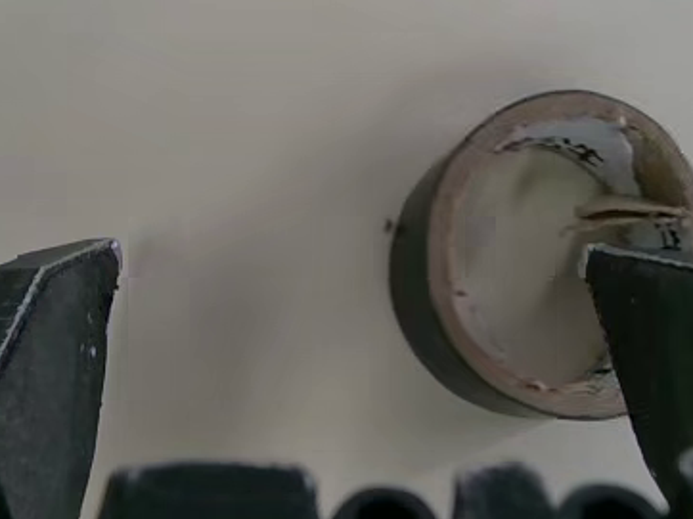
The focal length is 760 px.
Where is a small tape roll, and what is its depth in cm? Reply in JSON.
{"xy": [565, 171], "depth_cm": 12.7}
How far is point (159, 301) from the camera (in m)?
0.11
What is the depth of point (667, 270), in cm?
8.4
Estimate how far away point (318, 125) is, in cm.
12.5
